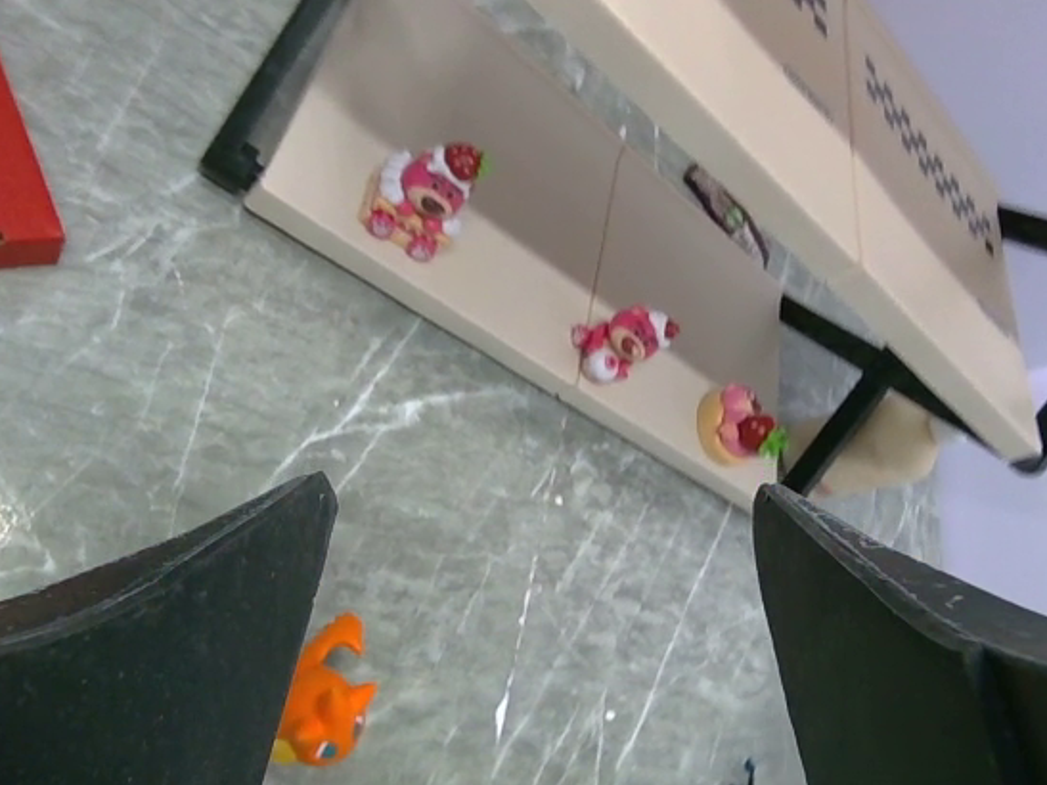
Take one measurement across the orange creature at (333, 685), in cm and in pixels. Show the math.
Real span ≈ 6.9 cm
Endpoints: (310, 765), (355, 615)
Apparent span = √((355 - 310)² + (765 - 615)²) = 157 px
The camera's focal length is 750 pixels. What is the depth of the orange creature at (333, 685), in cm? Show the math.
Distance from the camera = focal length × real span / apparent span = 750 × 6.9 / 157 = 33.0 cm
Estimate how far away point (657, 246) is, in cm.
61.7
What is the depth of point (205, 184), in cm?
39.4
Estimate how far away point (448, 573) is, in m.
0.432
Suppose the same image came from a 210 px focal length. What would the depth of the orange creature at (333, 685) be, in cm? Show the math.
Distance from the camera = focal length × real span / apparent span = 210 × 6.9 / 157 = 9.2 cm
